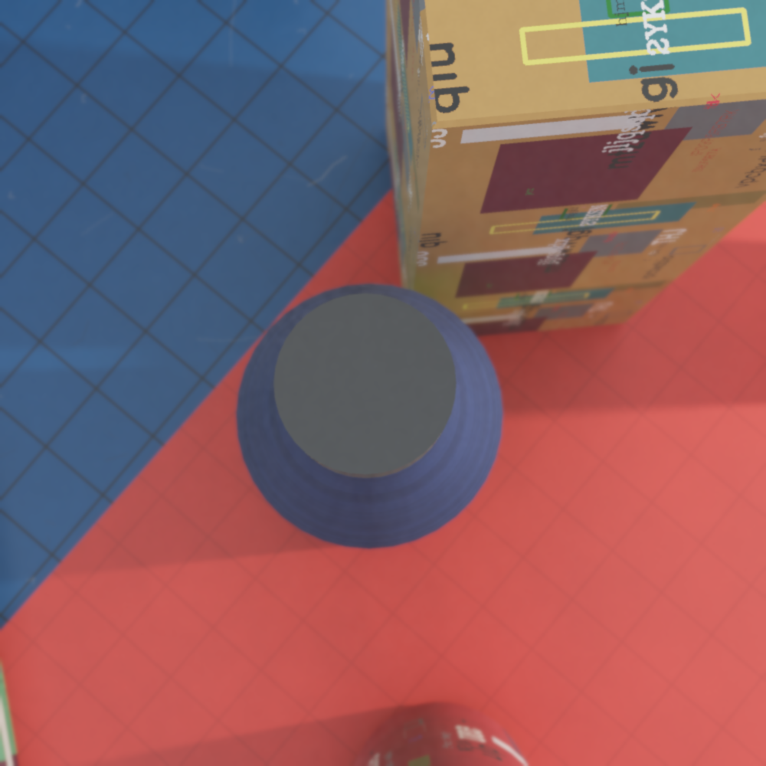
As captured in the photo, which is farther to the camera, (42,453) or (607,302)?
(42,453)

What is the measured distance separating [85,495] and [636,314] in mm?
181

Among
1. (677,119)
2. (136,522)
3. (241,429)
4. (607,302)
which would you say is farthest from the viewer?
(136,522)

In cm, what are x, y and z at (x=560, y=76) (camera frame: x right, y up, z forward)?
(2.6, 4.5, 15.8)

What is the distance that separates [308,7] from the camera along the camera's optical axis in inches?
14.05

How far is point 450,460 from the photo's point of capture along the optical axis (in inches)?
8.12

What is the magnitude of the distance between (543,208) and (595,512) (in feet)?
0.497

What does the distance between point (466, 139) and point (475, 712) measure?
0.200 meters

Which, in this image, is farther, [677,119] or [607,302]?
[607,302]

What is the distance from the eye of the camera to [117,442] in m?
0.338

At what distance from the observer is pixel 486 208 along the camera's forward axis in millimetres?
201

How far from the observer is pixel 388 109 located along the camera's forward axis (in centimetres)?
31.5

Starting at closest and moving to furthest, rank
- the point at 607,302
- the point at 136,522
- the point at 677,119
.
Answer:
the point at 677,119 → the point at 607,302 → the point at 136,522

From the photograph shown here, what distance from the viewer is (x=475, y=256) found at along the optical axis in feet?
0.775

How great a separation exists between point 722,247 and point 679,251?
0.337 ft

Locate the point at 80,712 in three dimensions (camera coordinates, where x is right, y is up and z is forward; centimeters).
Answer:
(-9.1, -9.9, 32.5)

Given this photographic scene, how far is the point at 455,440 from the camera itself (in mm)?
204

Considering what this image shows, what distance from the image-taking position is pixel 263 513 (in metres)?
0.333

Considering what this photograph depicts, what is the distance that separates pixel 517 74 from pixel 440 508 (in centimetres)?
9.1

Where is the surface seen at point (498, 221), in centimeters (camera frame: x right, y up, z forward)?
(2.2, 3.1, 21.1)

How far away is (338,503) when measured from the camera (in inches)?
8.12

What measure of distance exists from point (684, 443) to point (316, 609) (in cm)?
12.4

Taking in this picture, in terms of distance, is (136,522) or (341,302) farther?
(136,522)
